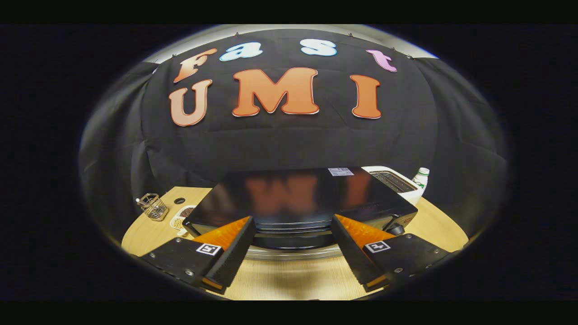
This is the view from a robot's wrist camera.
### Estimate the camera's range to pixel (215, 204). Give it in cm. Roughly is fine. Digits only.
21

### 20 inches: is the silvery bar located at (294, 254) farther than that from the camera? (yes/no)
no

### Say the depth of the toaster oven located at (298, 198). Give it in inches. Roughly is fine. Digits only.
9

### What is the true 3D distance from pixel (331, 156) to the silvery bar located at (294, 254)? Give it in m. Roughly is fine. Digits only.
0.56

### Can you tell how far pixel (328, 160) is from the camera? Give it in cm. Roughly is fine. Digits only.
72

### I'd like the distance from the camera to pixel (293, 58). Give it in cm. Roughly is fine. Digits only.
52

